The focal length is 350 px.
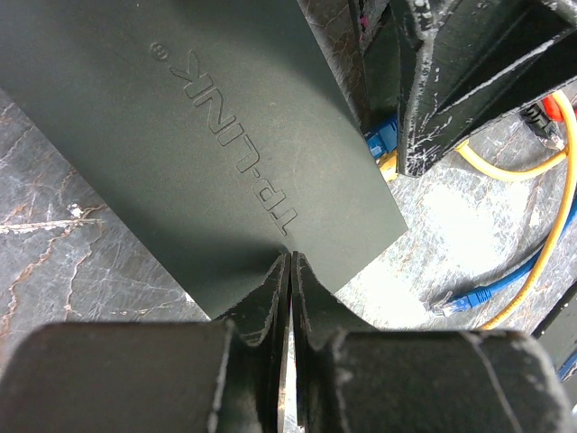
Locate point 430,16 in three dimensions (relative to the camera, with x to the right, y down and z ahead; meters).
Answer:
(0.034, -0.050, 0.087)

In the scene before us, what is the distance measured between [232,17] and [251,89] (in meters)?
0.025

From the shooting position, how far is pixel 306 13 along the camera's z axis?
0.521ft

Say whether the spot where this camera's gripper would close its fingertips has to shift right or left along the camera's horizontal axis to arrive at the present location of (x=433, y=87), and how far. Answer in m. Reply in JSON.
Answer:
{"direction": "right", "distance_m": 0.049}

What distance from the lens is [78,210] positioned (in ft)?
0.458

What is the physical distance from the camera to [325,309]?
90 mm

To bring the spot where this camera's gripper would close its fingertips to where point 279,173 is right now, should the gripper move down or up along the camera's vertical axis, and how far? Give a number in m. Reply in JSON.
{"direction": "up", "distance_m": 0.036}

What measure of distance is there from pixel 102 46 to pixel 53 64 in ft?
0.050

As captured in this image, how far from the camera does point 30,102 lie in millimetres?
106

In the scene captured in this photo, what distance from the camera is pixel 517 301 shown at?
0.247m

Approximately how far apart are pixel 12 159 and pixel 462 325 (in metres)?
0.274

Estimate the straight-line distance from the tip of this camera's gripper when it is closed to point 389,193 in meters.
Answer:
0.059

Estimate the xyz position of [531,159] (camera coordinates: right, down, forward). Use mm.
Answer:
(165, -41, 242)

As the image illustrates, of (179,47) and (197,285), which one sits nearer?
(179,47)

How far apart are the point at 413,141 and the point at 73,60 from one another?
0.122m

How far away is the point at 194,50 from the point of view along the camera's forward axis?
12.1cm

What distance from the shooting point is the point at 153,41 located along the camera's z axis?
0.116 m

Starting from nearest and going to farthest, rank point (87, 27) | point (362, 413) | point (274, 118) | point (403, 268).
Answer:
point (362, 413), point (87, 27), point (274, 118), point (403, 268)

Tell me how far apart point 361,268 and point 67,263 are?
128mm

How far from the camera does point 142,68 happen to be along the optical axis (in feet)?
0.381

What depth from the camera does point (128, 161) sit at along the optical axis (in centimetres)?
12.1

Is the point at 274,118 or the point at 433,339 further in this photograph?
the point at 274,118

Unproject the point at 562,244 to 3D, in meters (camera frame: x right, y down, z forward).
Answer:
(0.215, 0.021, 0.280)

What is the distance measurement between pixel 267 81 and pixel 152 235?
2.82 inches

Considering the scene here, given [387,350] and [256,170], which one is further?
[256,170]

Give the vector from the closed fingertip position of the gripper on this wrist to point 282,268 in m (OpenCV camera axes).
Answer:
(-0.002, 0.000, -0.021)

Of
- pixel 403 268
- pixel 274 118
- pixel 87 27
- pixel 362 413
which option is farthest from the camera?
pixel 403 268
